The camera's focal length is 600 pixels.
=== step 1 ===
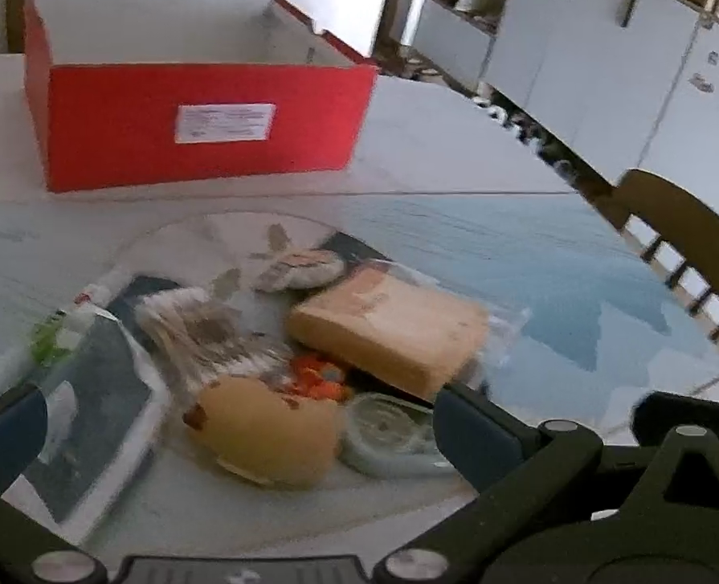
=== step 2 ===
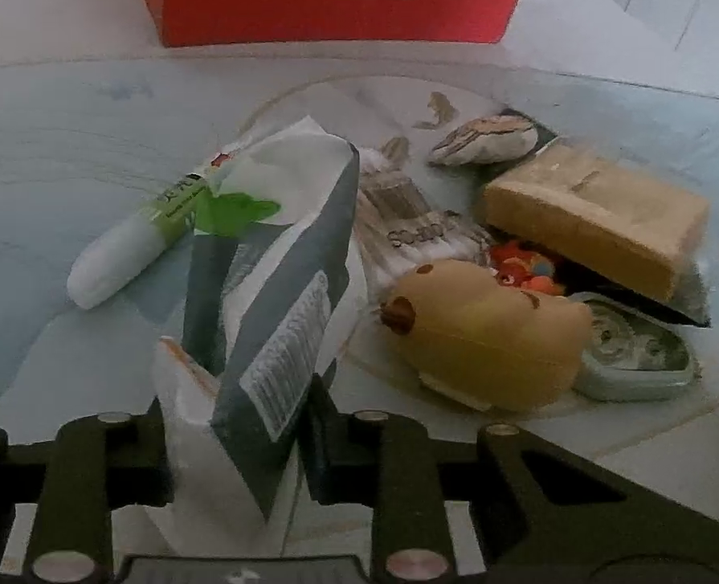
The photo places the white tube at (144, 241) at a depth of 22.3 cm.
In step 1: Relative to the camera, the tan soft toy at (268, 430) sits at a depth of 27.6 cm.
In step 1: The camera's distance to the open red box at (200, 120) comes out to 44.2 cm.
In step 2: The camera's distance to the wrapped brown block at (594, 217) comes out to 25.7 cm.
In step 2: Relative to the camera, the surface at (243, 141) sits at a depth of 30.1 cm.
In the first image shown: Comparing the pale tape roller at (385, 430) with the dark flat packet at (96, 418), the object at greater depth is the pale tape roller.
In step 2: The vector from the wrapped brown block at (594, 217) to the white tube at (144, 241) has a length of 19.4 cm.
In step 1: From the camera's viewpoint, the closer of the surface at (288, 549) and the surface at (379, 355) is the surface at (288, 549).
